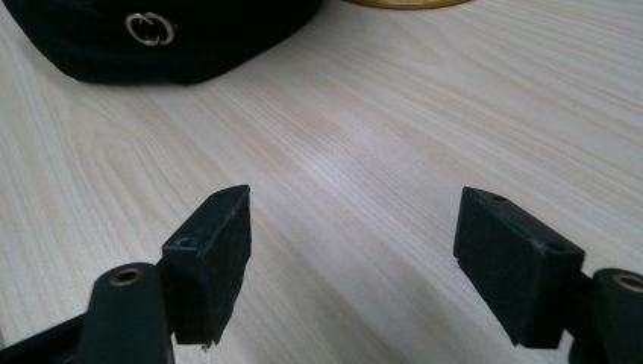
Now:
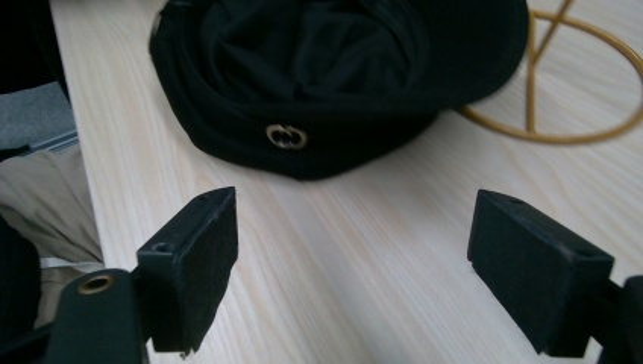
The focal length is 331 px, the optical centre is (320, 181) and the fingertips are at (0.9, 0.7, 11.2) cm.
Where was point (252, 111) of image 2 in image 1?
[104, 2]
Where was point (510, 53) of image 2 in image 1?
out of view
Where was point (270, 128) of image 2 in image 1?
[129, 19]
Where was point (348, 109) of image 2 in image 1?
out of view
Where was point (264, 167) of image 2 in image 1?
[143, 78]
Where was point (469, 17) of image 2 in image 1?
out of view
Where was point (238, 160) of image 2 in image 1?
[113, 75]
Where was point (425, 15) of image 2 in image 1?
out of view
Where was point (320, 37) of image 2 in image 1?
out of view
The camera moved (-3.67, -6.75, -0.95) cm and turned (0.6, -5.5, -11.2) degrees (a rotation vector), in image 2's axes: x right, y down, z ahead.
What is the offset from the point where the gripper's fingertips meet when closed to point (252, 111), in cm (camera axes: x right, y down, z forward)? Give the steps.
Same point in image 1: (104, 2)
Lens distortion: small
Without the rotation = (104, 2) rotated by (-0.6, 5.5, 11.2) degrees = (183, -18)
Disparity in y = -18 - 111 = -129 px
Pixels from centre = -18 - 181 = -199 px
Depth = (focal length * move down - pixels from centre * move ahead) / disparity = (331 * (-6.75) - (-199) * (-0.95)) / (-129) = (-2234.25 - 189.05) / (-129) = -2423.3 / (-129) = 18.8 cm
Right of the camera = (x - centre x) * depth / focal length = (252 - 320) * 18.8 / 331 = -3.9 cm
Down from the camera = (y - centre y) * depth / focal length = (111 - 181) * 18.8 / 331 = -4.0 cm
From the fingertips = (right, down, depth) - fingertips = (-3.9, -4.0, 18.8) - (0.9, 0.7, 11.2) = (-4.8, -4.7, 7.6) cm
Is that point where the fingertips would close? no
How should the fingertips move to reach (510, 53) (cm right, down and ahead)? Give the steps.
Same point in image 1: out of view, so can't triangulate
Depth ~ 16.7 cm
Right of the camera = (x - centre x) * depth / focal length = (510 - 320) * 16.7 / 331 = 9.6 cm
Down from the camera = (y - centre y) * depth / focal length = (53 - 181) * 16.7 / 331 = -6.5 cm
From the fingertips = (right, down, depth) - fingertips = (9.6, -6.5, 16.7) - (0.9, 0.7, 11.2) = (8.7, -7.2, 5.5) cm
Is that point where the fingertips would close? no
